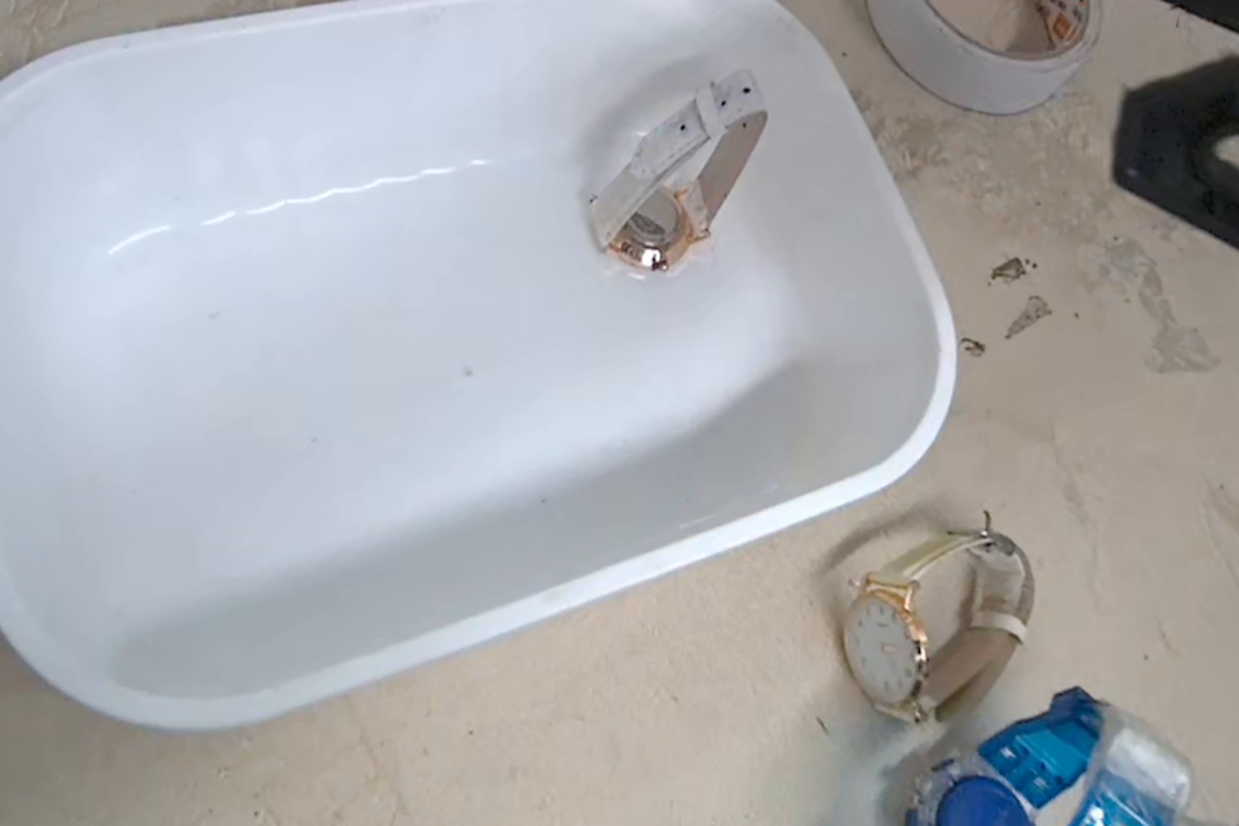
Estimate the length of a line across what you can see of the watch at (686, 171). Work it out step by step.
Physical size ≈ 7.1 cm
Edge pixels: (616, 259), (757, 84)
Apparent size = √((757 − 616)² + (259 − 84)²) = 225 px
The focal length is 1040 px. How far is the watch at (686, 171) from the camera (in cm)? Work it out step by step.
Distance from the camera = focal length × physical size / apparent size = 1040 × 7.1 / 225 = 32.8 cm
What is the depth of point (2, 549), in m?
0.211
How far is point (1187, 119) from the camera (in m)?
0.161
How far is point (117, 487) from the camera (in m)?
0.276
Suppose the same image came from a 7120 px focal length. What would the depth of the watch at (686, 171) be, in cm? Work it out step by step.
Distance from the camera = focal length × physical size / apparent size = 7120 × 7.1 / 225 = 224.7 cm
